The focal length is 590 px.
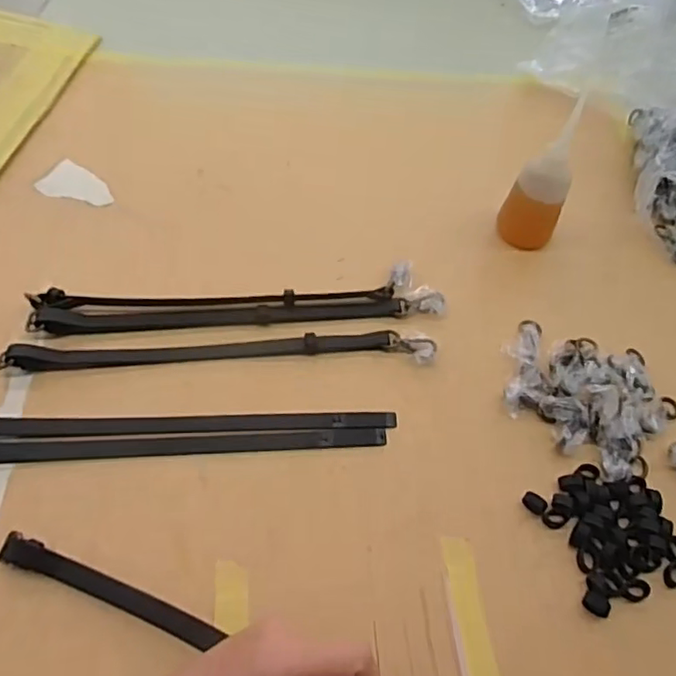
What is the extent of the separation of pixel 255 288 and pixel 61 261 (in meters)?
0.188

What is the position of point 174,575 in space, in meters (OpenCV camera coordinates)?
(-0.118, 0.174, 0.449)

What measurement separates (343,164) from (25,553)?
1.613 feet

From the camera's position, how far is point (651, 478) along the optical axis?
1.685ft

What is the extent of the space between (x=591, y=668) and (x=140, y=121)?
722 mm

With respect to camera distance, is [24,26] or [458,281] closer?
[458,281]

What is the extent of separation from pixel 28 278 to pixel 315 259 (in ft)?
0.903

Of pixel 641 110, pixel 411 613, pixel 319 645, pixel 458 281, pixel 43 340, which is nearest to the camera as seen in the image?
pixel 319 645

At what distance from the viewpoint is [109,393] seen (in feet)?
1.746

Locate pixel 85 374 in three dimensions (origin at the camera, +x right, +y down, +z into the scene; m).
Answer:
(-0.220, 0.031, 0.541)

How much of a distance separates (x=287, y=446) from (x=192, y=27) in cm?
79.3

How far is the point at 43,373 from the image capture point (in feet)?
1.752

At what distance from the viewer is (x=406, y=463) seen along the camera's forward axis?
0.516 meters

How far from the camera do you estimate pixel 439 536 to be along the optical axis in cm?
48.3

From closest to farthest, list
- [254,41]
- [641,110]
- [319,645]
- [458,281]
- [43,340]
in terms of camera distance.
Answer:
[319,645], [43,340], [458,281], [641,110], [254,41]

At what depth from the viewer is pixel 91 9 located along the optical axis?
90.0cm

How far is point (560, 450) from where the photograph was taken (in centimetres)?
51.8

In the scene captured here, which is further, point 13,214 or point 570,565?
point 13,214

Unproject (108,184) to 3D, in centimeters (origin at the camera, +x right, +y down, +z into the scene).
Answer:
(-25.1, -17.1, 67.3)

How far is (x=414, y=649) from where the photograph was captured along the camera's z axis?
43.5cm

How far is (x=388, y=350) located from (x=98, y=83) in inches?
20.36

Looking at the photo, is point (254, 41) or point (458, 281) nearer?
point (458, 281)

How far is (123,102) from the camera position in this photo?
2.427ft
